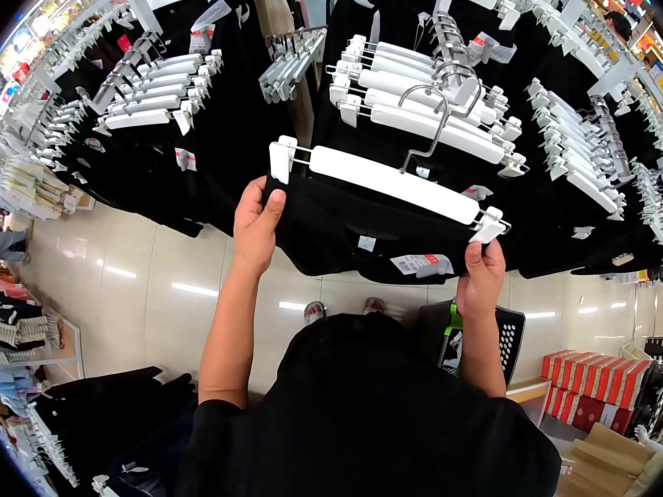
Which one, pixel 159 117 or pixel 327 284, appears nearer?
pixel 159 117

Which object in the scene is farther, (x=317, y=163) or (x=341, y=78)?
(x=341, y=78)

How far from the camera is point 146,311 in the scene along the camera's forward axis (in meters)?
1.376

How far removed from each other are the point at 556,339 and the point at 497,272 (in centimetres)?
208.4

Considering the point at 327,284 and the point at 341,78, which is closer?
the point at 341,78

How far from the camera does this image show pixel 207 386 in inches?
11.83

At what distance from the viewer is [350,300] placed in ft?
4.427

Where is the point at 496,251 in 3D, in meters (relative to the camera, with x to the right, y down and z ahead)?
(0.217, 0.005, 0.287)

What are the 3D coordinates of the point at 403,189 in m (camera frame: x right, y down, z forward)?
(0.079, -0.065, 0.268)

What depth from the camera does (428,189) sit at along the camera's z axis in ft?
0.864

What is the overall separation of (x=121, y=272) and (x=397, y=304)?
6.044ft

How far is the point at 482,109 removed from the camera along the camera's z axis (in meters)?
0.310

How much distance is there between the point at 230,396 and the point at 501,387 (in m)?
0.428

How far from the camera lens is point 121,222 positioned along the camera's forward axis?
1.281 meters

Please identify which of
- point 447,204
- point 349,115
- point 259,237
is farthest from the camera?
point 349,115

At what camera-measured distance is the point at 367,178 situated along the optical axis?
0.271 meters

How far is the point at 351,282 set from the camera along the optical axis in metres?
1.365

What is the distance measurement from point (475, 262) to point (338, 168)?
205 mm

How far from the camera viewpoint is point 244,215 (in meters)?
0.305

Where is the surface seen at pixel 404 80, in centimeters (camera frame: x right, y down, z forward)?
(11.0, -25.7, 31.8)

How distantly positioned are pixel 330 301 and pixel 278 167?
114.3cm

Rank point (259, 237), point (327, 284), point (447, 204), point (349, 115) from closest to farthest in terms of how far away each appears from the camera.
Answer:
point (447, 204)
point (259, 237)
point (349, 115)
point (327, 284)

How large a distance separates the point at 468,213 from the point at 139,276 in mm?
1834
